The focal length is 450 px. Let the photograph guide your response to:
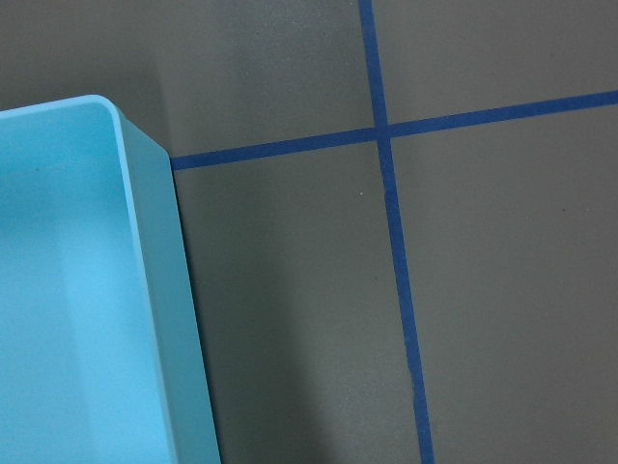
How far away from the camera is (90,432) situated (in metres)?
0.354

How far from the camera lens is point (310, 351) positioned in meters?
0.349

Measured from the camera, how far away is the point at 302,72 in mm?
343

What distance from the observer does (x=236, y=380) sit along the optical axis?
351mm

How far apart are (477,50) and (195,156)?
231mm

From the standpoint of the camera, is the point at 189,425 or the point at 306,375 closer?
the point at 189,425

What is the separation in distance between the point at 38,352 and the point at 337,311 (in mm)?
240

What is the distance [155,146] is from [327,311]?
17.6 centimetres

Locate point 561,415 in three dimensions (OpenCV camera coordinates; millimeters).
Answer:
(196, 143, 345)

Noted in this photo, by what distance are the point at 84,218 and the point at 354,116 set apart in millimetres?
226

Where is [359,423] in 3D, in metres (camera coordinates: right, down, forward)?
(0.040, 0.152, 0.350)

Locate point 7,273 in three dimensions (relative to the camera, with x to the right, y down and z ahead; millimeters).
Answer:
(-240, 34, 353)

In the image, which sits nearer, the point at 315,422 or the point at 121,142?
the point at 121,142

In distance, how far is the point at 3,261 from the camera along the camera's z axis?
13.89 inches

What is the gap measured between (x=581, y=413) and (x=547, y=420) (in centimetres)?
2.7

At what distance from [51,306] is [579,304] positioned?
1.352 ft

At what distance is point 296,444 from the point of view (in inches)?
13.85

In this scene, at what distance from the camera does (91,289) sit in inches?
13.81

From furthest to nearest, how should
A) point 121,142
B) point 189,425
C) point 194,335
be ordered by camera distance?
point 194,335 > point 189,425 > point 121,142

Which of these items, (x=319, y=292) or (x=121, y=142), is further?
(x=319, y=292)

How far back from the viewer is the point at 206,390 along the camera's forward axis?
342 millimetres

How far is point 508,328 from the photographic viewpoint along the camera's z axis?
34.4 cm

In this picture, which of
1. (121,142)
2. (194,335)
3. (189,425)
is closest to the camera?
(121,142)
